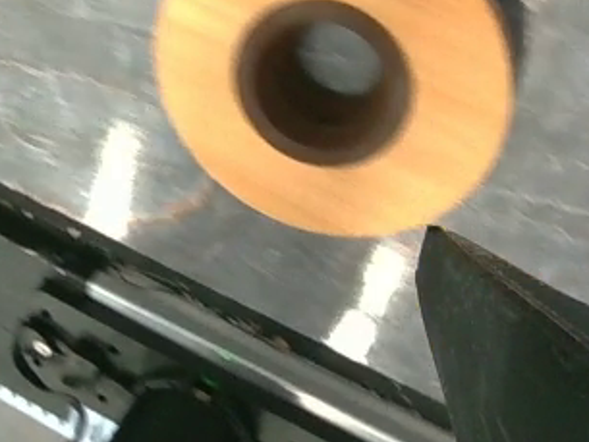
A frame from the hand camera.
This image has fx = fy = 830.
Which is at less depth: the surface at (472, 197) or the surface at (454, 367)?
the surface at (454, 367)
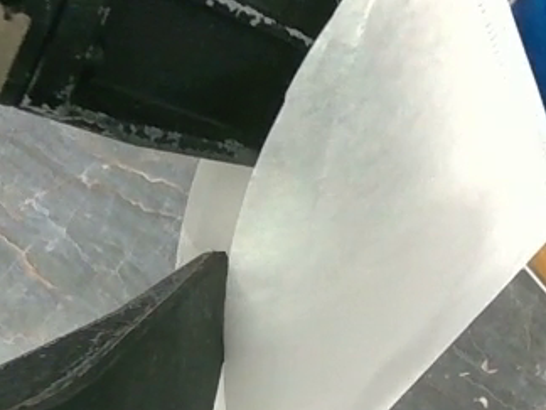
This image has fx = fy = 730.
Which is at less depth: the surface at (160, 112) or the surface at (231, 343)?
the surface at (160, 112)
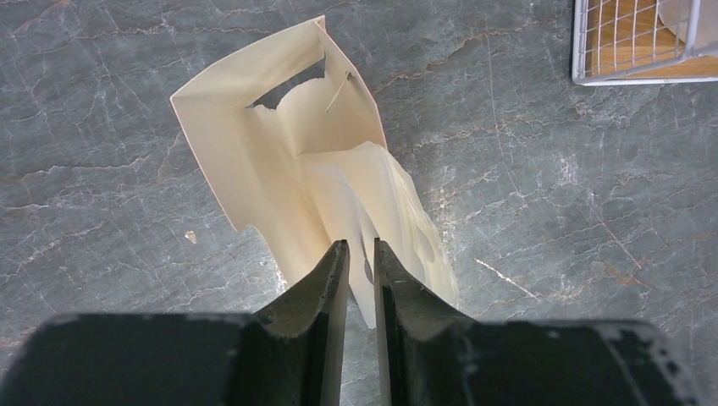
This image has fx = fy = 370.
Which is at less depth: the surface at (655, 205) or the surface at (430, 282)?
the surface at (430, 282)
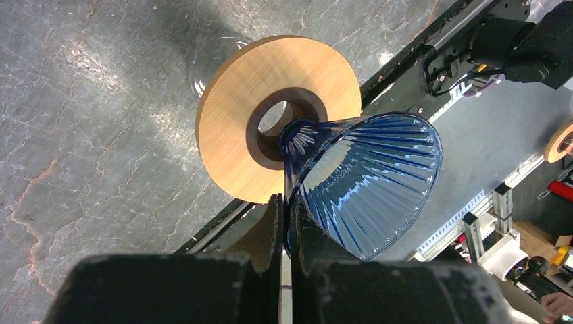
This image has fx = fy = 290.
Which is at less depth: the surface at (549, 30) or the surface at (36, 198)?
the surface at (36, 198)
